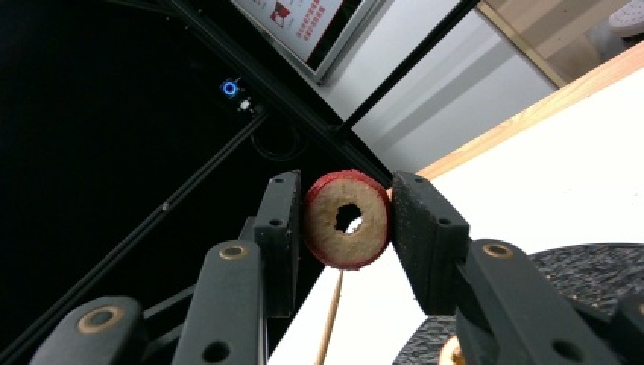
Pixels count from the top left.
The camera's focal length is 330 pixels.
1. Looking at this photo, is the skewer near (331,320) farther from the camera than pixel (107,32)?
No
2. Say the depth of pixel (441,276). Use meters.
Maybe 0.075 meters.
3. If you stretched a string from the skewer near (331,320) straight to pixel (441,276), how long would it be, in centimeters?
Around 36.0 centimeters.
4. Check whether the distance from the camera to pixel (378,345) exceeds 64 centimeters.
No
